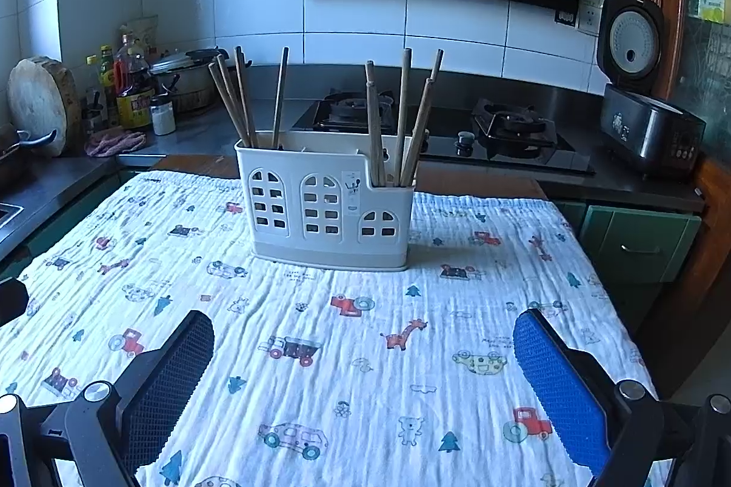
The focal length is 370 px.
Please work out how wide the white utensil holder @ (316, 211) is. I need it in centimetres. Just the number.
18.6
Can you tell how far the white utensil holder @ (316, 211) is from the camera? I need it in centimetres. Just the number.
40.3
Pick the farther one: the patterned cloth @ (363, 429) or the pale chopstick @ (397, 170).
pale chopstick
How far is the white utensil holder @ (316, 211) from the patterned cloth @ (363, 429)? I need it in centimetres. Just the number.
23.0
